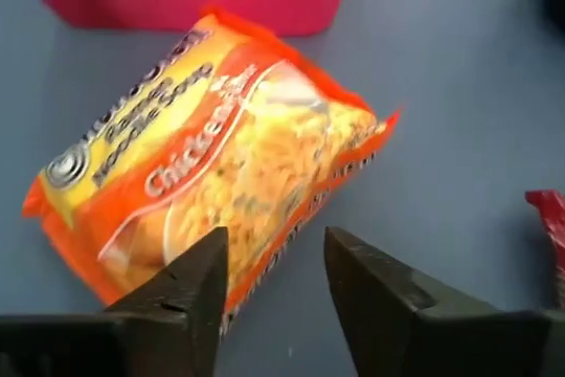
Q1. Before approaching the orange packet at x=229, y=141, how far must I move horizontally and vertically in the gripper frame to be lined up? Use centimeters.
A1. 1.9 cm to the left, then 2.5 cm up

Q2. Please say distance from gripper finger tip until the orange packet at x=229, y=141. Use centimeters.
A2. 4.7 cm

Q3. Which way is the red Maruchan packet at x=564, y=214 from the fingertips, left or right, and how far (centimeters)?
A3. 11.9 cm to the right

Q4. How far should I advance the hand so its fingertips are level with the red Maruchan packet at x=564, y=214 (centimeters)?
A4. 3.1 cm

